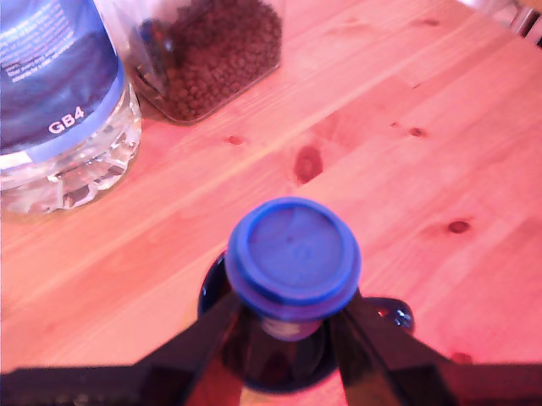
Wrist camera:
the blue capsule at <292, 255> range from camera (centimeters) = 9
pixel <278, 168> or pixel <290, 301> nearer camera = pixel <290, 301>
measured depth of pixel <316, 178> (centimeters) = 33
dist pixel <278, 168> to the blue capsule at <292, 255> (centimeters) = 25
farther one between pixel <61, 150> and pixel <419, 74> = pixel <419, 74>
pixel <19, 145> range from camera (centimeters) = 23
